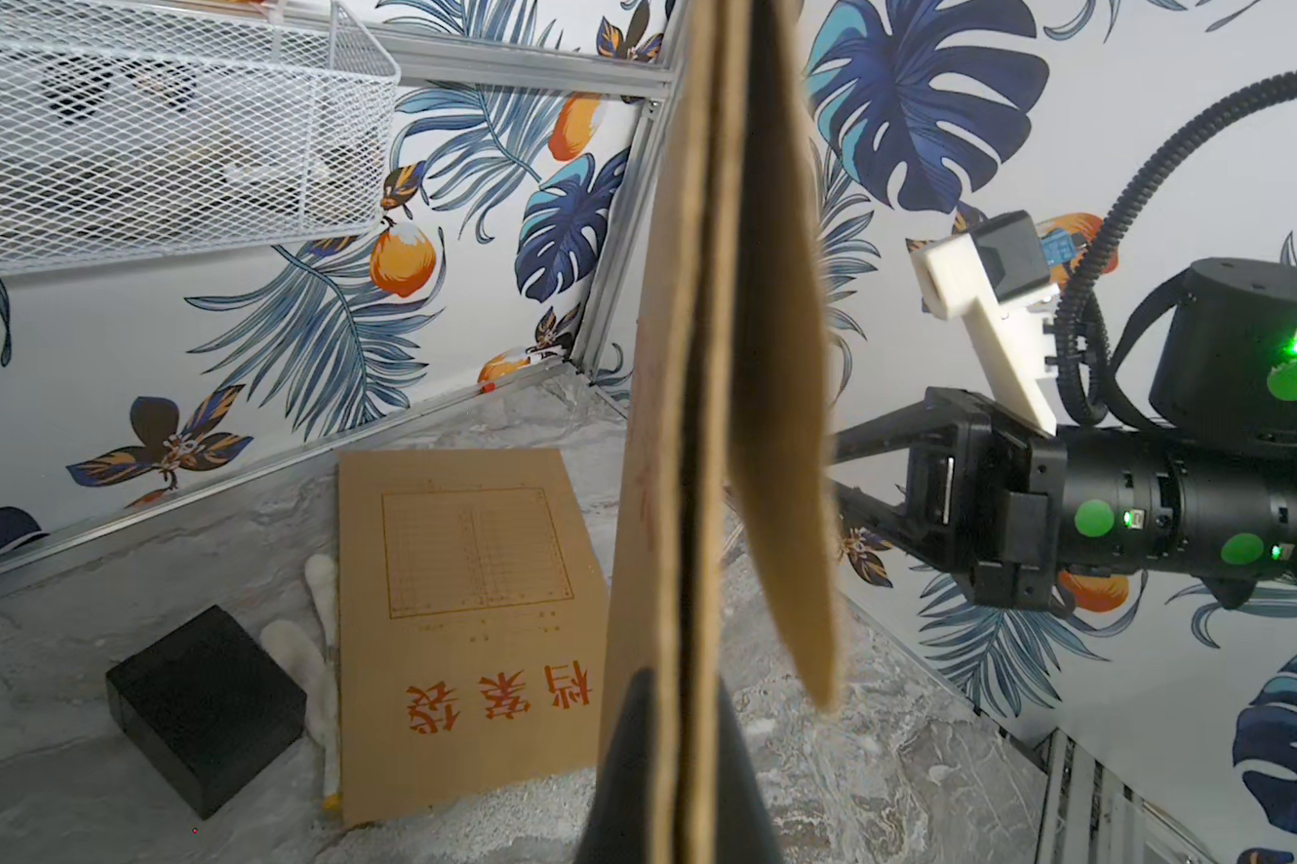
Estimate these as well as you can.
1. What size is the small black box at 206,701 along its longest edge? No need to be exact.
Roughly 108 mm
